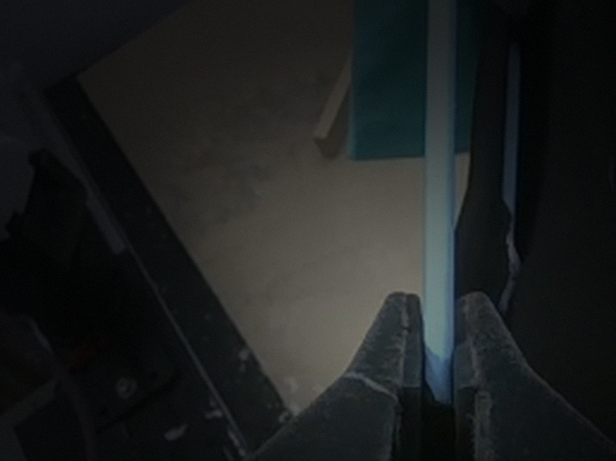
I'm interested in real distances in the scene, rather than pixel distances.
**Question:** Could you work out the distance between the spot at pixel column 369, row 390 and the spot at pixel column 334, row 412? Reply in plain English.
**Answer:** Estimated: 0.7 cm.

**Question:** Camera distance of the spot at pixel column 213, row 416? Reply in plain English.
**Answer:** It's 64.7 cm away.

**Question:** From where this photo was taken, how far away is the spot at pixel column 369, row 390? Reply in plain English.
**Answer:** I'd say 10.1 cm.

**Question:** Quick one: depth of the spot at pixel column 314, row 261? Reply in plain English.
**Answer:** The depth is 68.8 cm.

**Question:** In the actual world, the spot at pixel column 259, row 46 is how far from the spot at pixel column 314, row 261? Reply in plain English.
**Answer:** Around 23.4 cm.

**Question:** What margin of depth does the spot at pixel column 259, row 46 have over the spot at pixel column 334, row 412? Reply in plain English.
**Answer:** 73.2 cm more distance.

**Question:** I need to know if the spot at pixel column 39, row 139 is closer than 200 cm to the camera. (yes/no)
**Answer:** yes

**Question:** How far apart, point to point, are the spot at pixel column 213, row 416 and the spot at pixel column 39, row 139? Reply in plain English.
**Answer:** About 33.3 cm, straight-line.

